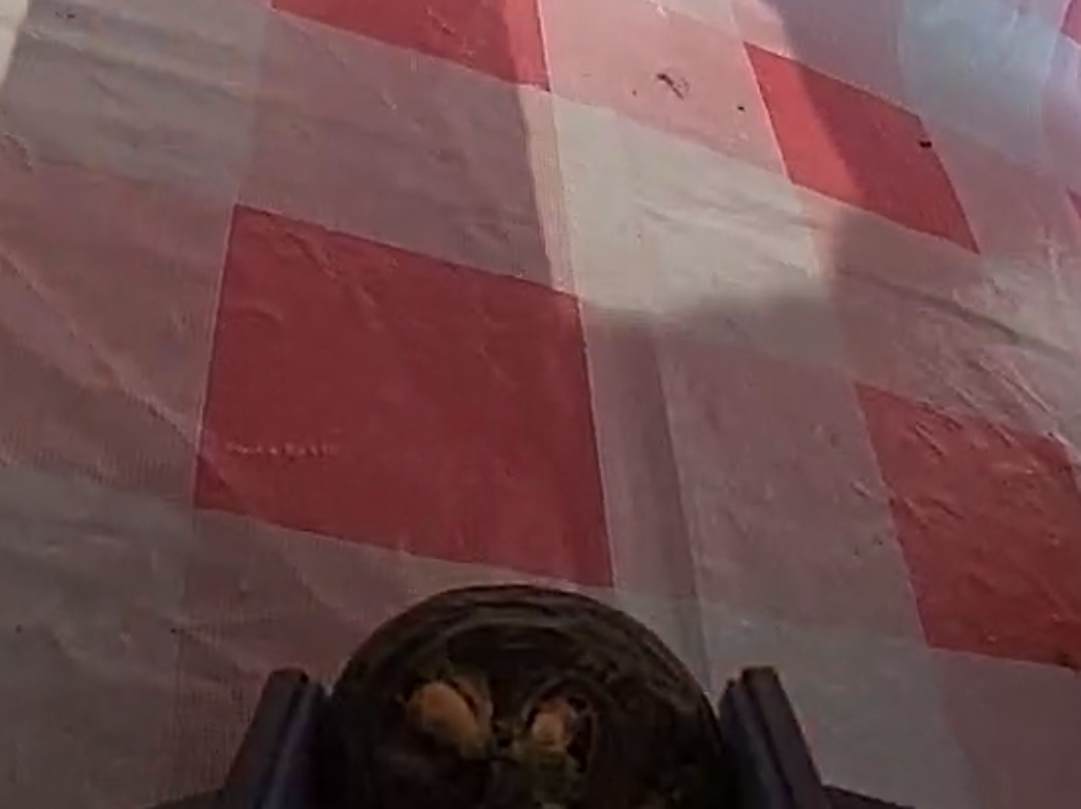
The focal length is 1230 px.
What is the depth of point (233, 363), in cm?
15.9
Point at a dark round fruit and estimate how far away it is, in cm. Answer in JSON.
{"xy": [530, 808], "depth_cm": 10.2}
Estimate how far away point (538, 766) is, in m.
0.103
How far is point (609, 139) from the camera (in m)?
0.232
